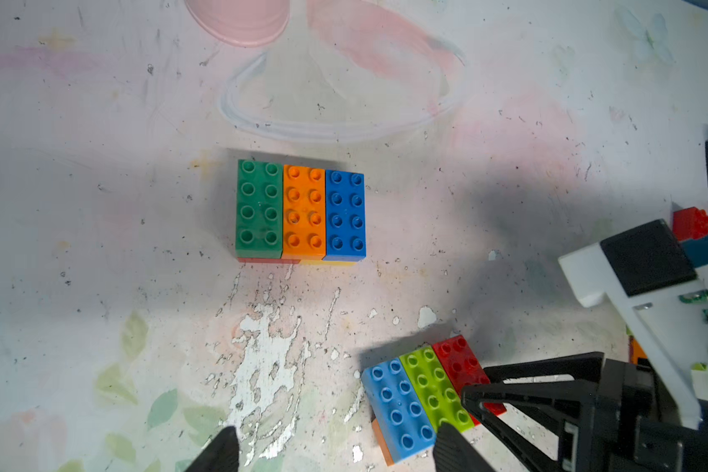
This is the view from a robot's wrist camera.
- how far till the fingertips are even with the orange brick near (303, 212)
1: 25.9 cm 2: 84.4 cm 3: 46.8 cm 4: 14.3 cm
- 4
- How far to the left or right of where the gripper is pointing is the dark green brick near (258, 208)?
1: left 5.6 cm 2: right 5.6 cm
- 1
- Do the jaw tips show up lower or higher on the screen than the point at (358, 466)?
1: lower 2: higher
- 2
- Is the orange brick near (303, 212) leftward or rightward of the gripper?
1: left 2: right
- 1
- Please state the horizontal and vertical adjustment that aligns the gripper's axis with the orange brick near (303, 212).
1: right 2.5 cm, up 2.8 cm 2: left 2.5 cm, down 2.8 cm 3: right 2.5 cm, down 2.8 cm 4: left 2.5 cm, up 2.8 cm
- 4
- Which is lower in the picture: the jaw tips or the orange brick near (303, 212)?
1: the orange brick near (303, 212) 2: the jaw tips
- 2
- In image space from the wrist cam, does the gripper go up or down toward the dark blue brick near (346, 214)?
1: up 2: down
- 1
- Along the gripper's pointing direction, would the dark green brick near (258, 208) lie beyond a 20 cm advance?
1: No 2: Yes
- 1
